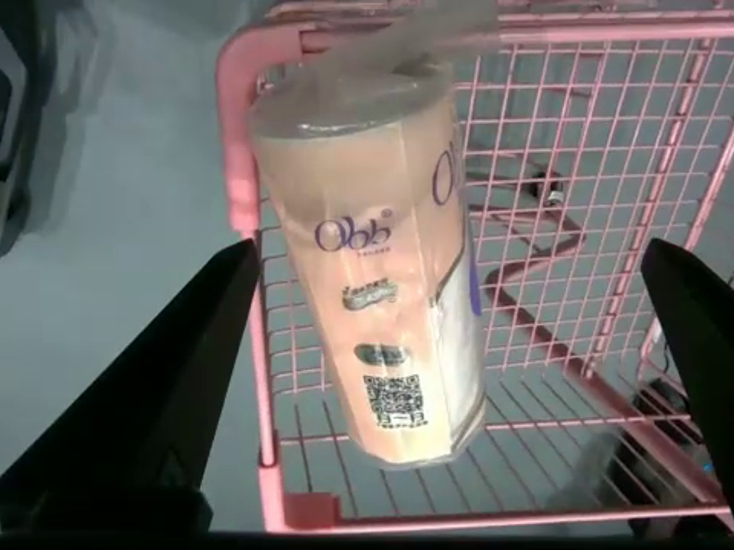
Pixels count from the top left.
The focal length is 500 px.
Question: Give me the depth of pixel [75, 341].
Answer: Measured from the camera, pixel [75, 341] is 1.054 metres away.

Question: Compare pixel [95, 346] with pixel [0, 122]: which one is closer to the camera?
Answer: Between pixel [95, 346] and pixel [0, 122], the one more in the foreground is pixel [0, 122].

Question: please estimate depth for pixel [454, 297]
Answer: The distance between the camera and pixel [454, 297] comes out to 0.228 metres.

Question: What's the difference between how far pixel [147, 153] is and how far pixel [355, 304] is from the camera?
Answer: Seen from the camera, pixel [147, 153] lies further off than pixel [355, 304] by about 0.636 metres.

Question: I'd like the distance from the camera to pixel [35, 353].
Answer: The camera sees pixel [35, 353] at a depth of 1.065 metres.

